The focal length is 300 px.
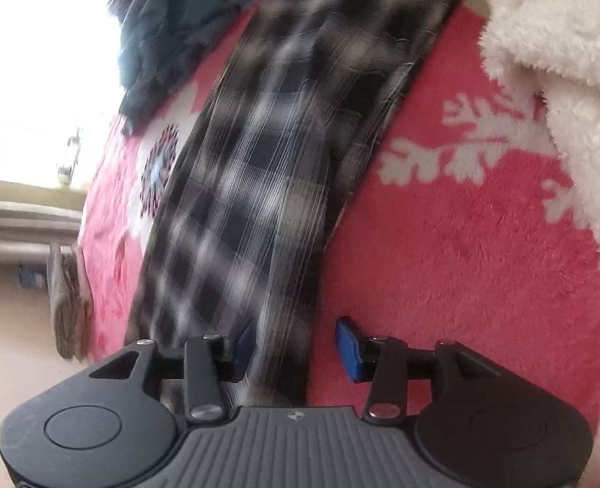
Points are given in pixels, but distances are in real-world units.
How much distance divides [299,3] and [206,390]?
305 mm

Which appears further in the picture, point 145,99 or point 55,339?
point 55,339

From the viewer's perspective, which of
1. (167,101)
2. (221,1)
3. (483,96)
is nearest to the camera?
(483,96)

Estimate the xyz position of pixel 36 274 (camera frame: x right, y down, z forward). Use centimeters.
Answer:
(-143.5, 15.4, 118.7)

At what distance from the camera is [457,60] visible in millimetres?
131

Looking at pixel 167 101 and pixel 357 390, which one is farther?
pixel 167 101

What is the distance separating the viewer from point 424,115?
0.469 ft

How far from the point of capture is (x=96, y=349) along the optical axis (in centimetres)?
51.4

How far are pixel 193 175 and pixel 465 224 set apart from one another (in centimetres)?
23.7

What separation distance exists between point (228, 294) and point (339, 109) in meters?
0.146

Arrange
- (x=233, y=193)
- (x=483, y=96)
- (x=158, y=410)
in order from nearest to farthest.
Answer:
(x=158, y=410) < (x=483, y=96) < (x=233, y=193)

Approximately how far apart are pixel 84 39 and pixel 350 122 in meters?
2.467

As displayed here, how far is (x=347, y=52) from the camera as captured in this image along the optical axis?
17.0 cm

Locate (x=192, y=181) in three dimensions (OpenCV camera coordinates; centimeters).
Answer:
(-10.1, -5.9, 27.1)

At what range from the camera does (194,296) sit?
243 millimetres

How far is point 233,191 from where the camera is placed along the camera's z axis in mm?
229

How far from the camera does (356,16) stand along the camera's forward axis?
17.2 centimetres

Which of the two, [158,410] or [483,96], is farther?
[483,96]

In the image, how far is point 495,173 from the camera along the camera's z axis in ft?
0.380

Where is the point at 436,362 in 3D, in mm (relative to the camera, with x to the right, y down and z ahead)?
(41, 35, 80)

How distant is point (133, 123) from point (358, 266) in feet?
1.602

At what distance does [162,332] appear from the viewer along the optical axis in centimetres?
27.9

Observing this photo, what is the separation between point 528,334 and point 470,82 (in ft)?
0.415
